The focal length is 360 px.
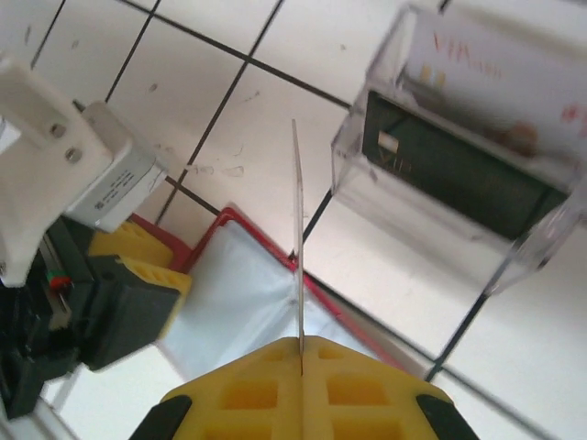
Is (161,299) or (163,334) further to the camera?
(163,334)

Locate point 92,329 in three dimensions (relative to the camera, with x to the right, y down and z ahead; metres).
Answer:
(-0.096, 0.051, 0.172)

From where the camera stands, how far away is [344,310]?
20.9cm

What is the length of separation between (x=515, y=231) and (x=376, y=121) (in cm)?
8.5

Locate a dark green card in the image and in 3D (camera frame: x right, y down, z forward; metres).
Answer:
(449,178), at (0.075, -0.022, 0.172)

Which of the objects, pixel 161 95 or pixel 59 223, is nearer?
pixel 59 223

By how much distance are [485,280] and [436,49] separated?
11.5cm

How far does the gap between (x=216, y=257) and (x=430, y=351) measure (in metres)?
0.140

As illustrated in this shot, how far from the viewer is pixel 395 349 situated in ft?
0.649

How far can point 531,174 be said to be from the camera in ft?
0.451

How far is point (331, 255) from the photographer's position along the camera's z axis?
0.705 ft

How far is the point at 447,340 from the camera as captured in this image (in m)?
0.190

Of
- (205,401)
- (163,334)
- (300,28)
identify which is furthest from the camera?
(300,28)

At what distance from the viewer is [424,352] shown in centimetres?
19.3

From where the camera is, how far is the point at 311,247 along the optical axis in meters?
0.219

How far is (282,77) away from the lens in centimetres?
23.8

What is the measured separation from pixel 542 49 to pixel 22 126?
24.8 centimetres

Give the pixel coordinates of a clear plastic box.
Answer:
(353, 160)

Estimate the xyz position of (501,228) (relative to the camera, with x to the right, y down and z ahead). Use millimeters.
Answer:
(103, 2, 177)
